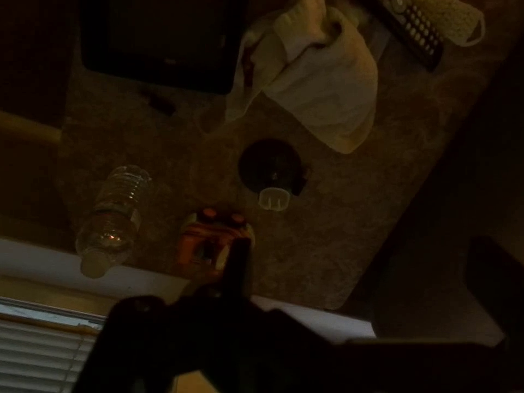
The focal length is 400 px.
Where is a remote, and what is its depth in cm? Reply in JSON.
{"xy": [404, 18], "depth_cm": 47.0}
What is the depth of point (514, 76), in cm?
53.8
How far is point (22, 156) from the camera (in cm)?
92.1
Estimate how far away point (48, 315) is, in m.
0.703
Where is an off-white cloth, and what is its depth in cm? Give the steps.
Location: (307, 63)
Edges: (240, 51), (376, 88)
Apparent size = √((376 - 240)² + (88 - 51)²) = 141 px
Actual size ≈ 17.5 cm
Distance from the camera = focal length · actual size / apparent size = 400 · 17.5 / 141 = 49.6 cm
